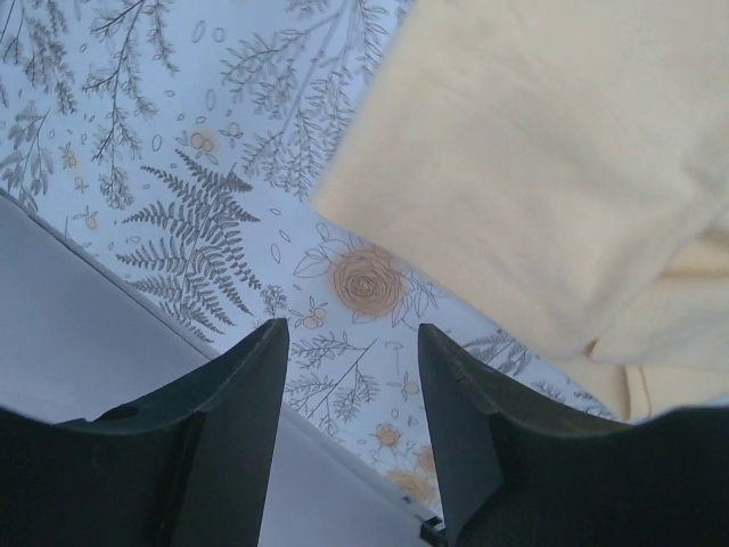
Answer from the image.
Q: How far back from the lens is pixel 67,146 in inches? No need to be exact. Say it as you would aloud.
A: Eleven inches.
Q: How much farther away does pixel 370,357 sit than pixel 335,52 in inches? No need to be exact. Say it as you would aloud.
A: Three inches.
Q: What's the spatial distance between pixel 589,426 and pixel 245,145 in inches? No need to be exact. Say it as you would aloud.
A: Nine inches.
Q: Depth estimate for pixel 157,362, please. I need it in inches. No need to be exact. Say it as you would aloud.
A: Thirteen inches.
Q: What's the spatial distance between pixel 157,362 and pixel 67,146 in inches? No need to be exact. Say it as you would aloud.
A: Six inches.
